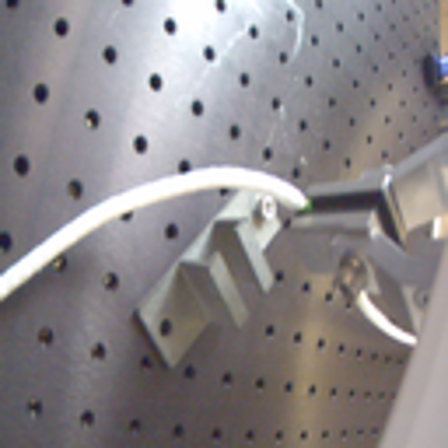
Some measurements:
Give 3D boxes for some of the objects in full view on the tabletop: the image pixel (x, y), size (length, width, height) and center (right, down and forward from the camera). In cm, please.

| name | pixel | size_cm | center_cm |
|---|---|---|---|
| gray metal bracket | [204, 281] | [8.4, 3.1, 2.8] | [0.1, 1.7, 17.8] |

